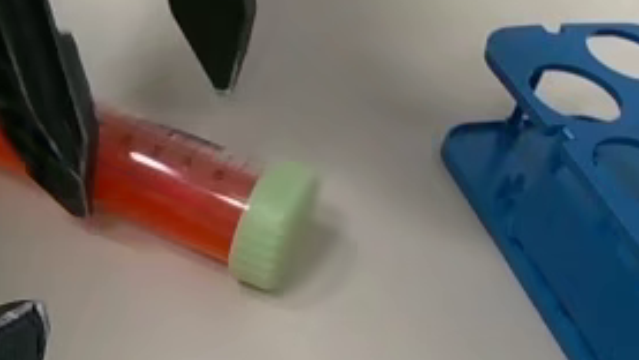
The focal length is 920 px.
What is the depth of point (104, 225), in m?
0.245
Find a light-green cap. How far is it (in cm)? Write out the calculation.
Position in the image: (275, 220)
Edge pixels: (250, 285), (296, 164)
Span in the image = √((296 − 250)² + (285 − 164)²) = 129 px
Actual span ≈ 3.3 cm
Depth = focal length × actual span ÷ span in the image = 920 × 3.3 ÷ 129 = 23.5 cm
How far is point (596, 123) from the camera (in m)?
0.253
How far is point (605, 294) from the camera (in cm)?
24.0
